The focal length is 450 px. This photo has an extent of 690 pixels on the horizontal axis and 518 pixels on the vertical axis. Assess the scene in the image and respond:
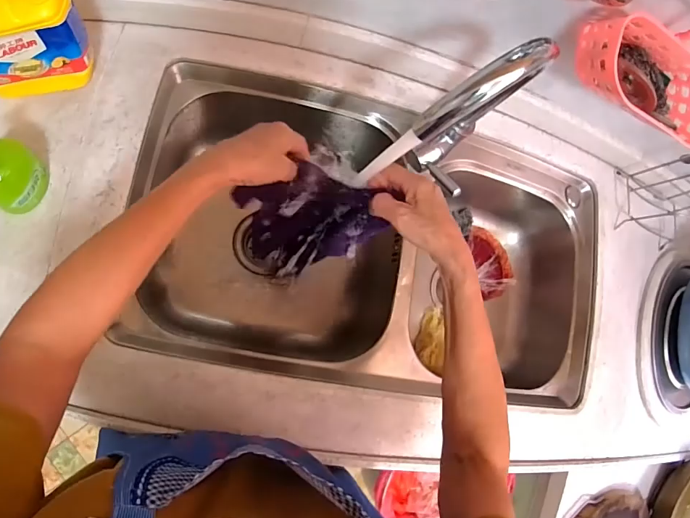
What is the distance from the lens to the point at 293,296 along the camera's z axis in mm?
787

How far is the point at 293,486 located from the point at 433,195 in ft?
0.954

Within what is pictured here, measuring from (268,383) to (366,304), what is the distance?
249 millimetres

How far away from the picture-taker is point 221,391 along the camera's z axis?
1.665 ft

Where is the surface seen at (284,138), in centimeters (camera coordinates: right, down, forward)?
(-5.4, -11.2, 40.2)

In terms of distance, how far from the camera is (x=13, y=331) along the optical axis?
0.236 meters

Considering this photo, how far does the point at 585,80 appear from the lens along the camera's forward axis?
0.445 metres

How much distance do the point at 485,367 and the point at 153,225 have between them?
0.312 m

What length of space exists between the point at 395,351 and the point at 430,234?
267 mm

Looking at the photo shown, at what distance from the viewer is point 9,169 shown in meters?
0.396

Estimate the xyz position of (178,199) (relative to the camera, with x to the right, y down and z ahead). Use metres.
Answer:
(-0.127, -0.048, 0.326)

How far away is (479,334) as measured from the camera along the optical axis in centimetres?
39.6

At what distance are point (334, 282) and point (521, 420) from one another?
15.74 inches

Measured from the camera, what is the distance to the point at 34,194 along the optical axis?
0.443 m

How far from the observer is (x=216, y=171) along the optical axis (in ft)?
1.117

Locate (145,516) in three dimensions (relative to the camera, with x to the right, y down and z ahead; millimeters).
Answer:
(-103, 137, 191)

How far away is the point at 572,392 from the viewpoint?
67.7 cm

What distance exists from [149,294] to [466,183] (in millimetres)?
616
